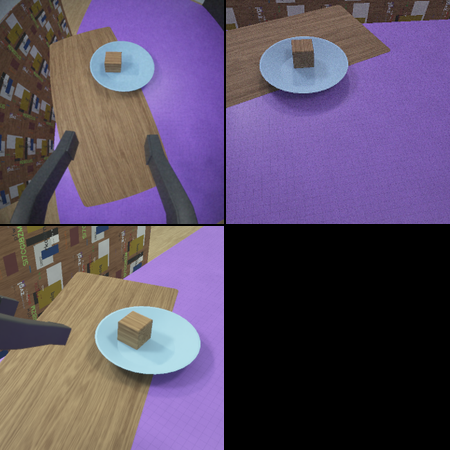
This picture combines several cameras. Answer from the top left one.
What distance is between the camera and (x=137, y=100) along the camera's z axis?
291 mm

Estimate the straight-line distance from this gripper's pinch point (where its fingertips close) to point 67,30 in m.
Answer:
1.25

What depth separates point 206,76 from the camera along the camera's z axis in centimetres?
30.9

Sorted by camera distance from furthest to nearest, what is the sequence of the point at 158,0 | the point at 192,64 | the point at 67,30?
the point at 67,30 → the point at 158,0 → the point at 192,64

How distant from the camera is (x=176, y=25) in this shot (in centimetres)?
37.9

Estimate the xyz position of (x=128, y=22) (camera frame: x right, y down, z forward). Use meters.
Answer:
(0.060, -0.354, 0.375)

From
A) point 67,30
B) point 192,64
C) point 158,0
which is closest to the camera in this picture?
point 192,64

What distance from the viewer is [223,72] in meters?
0.32

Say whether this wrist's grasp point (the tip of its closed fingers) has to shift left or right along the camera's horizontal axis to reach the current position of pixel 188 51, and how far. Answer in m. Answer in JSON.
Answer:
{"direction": "right", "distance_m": 0.279}

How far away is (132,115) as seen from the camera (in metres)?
0.28

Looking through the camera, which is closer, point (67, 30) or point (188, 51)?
point (188, 51)

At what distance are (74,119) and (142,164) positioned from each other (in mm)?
194

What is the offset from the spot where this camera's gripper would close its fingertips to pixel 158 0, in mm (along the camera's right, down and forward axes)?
(265, -695, 340)

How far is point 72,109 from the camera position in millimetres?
289

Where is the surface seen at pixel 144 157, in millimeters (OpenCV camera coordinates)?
(74, 105, 255)

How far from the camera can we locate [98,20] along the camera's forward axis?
0.38 meters

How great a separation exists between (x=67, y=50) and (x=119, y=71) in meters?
0.20

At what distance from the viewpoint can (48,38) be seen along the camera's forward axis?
65.9cm

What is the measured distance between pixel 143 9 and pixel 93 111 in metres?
0.55

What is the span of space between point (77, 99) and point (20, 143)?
1.578 feet

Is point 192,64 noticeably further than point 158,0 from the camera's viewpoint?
No

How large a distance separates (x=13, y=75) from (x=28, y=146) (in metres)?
0.40

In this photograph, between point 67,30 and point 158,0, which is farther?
point 67,30

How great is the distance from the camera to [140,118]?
0.28 meters

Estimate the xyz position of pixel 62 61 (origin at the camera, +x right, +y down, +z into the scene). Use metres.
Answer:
(-0.156, -0.157, 0.329)

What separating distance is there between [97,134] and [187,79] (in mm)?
309
